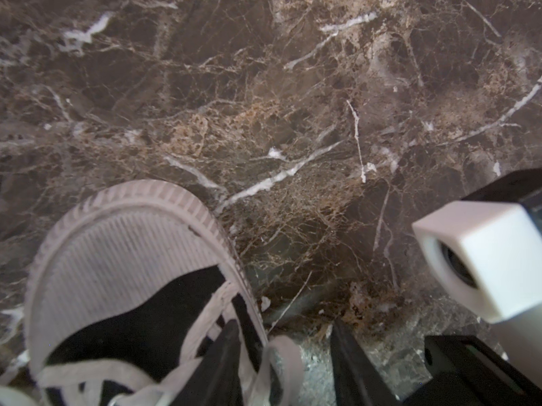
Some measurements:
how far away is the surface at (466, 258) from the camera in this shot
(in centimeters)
6.7 centimeters
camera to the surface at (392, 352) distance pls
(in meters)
0.164 meters
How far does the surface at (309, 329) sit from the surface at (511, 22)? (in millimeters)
293 millimeters
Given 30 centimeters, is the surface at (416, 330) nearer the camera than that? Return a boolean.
true
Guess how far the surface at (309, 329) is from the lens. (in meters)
0.152 meters
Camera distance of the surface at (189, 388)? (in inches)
2.5 inches
